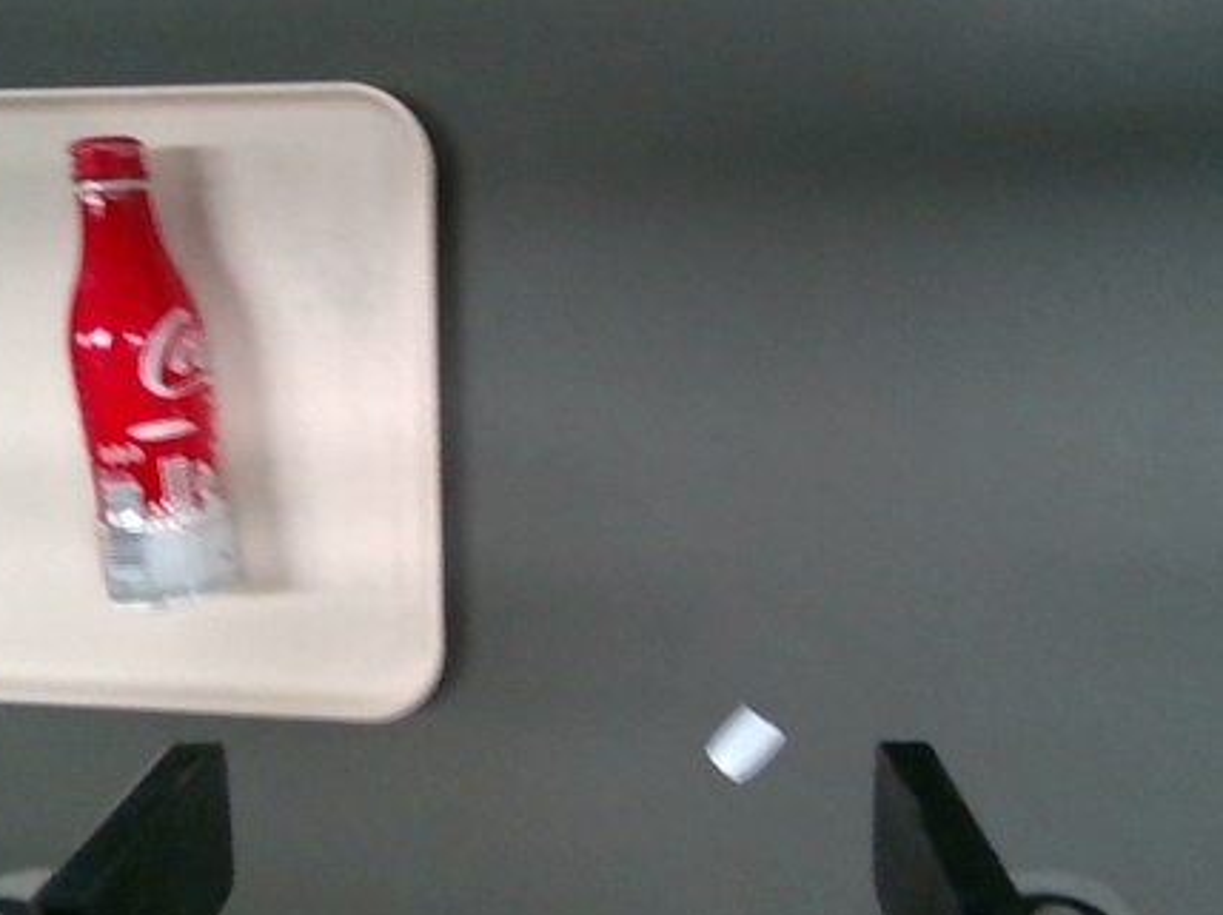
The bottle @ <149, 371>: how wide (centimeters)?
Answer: Looks like 5.1 cm.
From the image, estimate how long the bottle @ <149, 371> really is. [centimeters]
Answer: It's about 19.2 cm long.
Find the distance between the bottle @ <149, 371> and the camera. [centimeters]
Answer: I'd say 44.5 cm.
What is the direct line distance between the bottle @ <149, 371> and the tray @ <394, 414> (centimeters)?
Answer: I get 10.0 cm.
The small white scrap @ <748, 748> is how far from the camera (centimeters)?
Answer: The small white scrap @ <748, 748> sits about 47.1 cm away.
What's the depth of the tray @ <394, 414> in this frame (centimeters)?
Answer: Approximately 47.3 cm.
